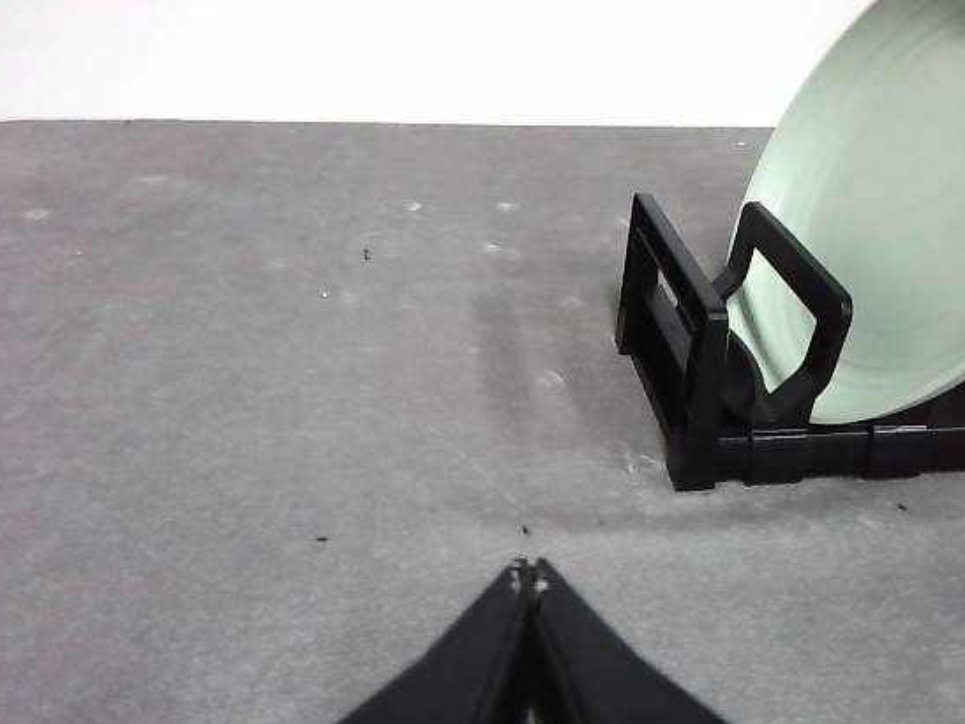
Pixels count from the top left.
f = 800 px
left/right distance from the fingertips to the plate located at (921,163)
16.5 cm to the right.
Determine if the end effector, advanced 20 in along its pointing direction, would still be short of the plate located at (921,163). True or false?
False.
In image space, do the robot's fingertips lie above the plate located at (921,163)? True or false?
False.
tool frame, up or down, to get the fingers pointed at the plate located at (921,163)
Up.
